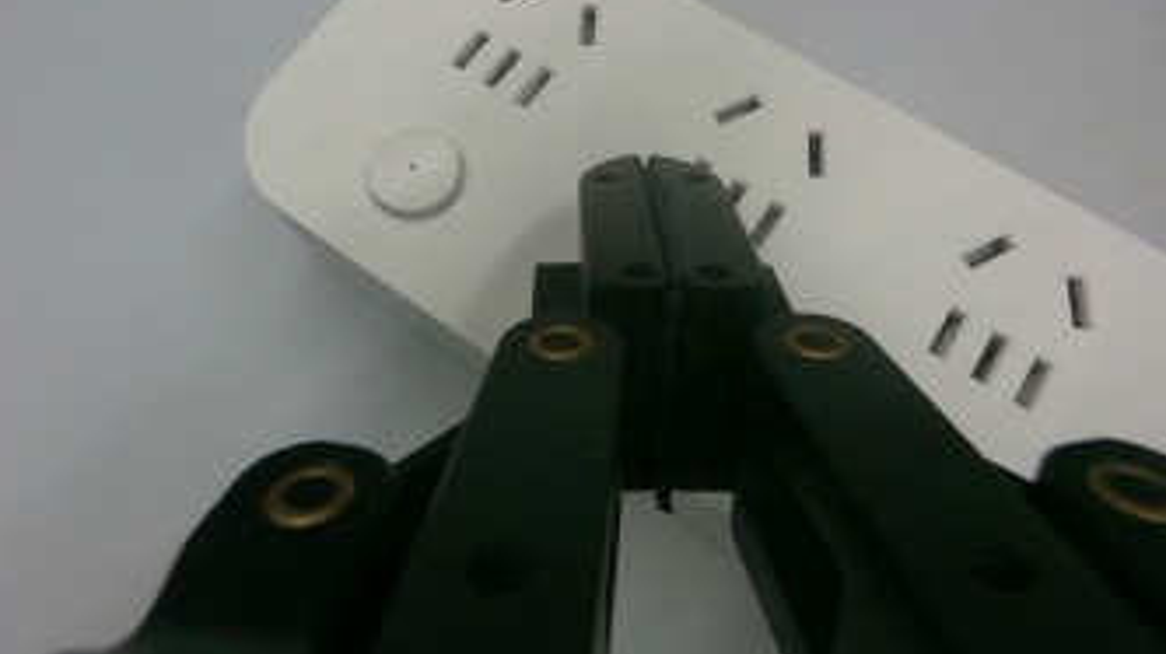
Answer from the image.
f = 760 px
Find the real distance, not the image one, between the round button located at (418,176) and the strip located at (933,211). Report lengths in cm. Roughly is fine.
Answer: 8 cm
